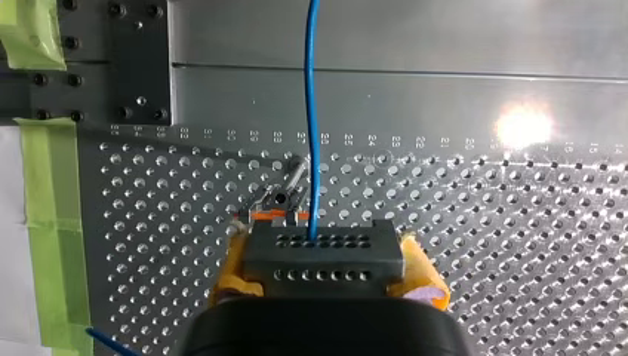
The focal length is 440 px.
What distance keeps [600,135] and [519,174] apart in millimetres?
70

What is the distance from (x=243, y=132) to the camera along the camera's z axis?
37.7 cm

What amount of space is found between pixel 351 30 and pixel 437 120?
10.1 cm

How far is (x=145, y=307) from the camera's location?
416mm

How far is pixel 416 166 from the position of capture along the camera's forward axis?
0.376 m

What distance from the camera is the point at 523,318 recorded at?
0.399 m

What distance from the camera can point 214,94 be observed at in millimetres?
372

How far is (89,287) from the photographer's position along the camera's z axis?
413 millimetres

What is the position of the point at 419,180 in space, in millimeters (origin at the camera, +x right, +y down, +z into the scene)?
(88, -9, 378)

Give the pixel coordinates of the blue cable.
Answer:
(313,111)

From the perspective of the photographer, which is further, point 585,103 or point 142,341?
point 142,341

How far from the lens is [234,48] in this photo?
364 mm

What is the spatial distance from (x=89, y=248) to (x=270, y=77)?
22.5cm

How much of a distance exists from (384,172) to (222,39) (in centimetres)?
17.2

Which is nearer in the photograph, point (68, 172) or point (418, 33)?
point (418, 33)

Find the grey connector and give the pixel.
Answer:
[323,246]

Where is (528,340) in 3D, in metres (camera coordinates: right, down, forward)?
(0.192, 0.135, 0.406)

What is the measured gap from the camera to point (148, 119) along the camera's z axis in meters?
0.374

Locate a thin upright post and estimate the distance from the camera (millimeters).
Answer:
[286, 190], 267 millimeters

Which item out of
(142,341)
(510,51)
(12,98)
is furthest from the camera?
(142,341)
